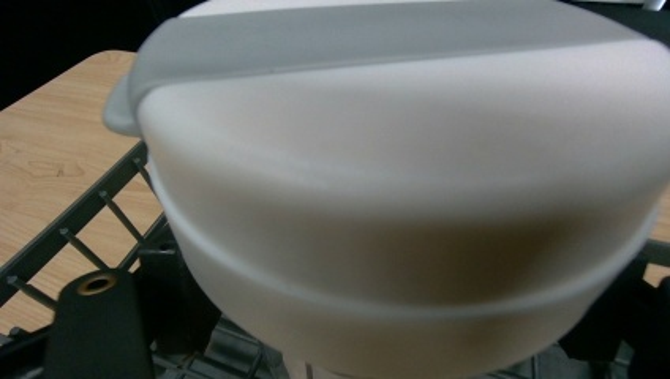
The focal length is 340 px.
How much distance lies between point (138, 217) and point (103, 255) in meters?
0.035

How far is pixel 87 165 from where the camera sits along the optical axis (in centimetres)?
29.8

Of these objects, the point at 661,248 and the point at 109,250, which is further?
the point at 109,250

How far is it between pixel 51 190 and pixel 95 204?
0.658 feet

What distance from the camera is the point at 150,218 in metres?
0.256

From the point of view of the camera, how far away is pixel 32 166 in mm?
299

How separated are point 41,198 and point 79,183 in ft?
0.092

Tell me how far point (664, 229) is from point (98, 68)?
570mm

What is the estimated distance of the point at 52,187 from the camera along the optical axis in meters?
0.281

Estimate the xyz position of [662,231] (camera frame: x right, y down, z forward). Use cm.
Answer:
(21.9, 2.7, 22.7)

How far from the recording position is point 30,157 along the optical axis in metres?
0.308

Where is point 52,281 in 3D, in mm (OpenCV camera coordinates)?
(-184, 60, 223)

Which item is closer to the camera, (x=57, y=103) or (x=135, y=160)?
(x=135, y=160)

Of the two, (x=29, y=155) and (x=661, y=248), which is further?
(x=29, y=155)

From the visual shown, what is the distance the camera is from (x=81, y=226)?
130 mm

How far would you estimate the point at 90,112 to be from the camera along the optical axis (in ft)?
1.155

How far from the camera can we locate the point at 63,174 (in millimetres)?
292
